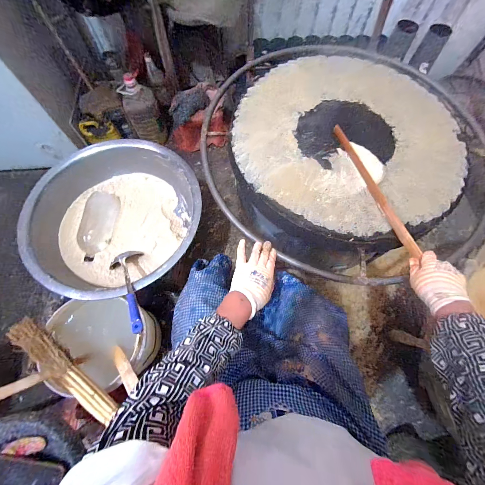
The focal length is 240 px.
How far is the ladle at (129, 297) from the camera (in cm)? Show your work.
Endpoints: (134, 250), (133, 333)
Physical span ≈ 22.4 cm
Span in the image = √((134 - 133)² + (333 - 250)²) = 83 px
Depth = focal length · physical span / span in the image = 240 · 22.4 / 83 = 64.8 cm
